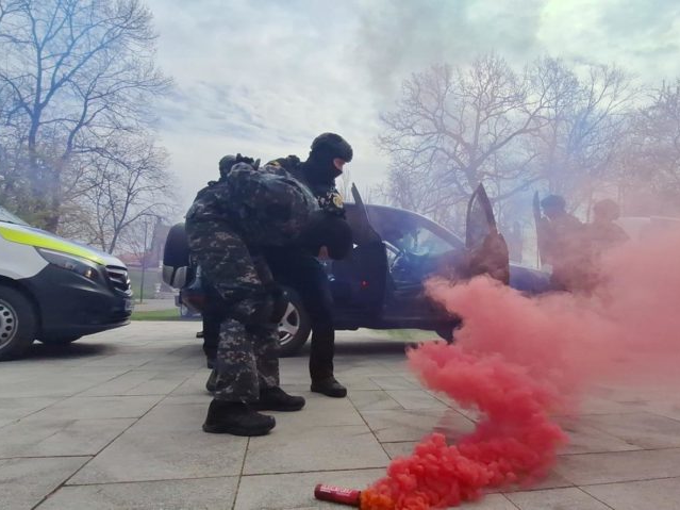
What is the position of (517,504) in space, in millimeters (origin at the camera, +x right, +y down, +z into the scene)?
(714, 999, 2084)

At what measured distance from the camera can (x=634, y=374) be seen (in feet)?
12.9

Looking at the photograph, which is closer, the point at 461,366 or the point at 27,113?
the point at 461,366

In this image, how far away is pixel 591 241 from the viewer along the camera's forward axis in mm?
4770

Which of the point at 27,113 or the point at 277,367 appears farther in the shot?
the point at 27,113

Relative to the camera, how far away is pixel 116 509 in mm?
2088

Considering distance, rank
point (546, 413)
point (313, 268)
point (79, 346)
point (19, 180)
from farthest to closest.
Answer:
point (19, 180) > point (79, 346) > point (313, 268) > point (546, 413)

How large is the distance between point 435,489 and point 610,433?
1.54 m

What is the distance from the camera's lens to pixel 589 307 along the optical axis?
3.53 m

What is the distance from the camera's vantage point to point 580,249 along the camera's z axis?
4.85 meters

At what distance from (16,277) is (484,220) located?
5040 millimetres

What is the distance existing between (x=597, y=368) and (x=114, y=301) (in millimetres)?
5254

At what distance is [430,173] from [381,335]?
51.7 ft

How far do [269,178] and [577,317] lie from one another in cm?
207

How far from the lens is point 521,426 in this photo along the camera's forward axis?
248 centimetres

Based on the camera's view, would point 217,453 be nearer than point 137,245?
Yes

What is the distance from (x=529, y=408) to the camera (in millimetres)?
2483

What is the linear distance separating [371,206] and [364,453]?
4.30 m

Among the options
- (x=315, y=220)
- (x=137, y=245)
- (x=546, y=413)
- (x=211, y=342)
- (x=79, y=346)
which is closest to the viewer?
(x=546, y=413)

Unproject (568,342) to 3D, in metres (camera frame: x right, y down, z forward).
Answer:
(1.31, 0.50, 2.94)

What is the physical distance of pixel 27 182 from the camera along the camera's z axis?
16807 millimetres

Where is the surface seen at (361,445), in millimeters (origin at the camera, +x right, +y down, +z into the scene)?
(117, 1021, 2847)

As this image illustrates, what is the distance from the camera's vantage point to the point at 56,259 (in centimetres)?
613
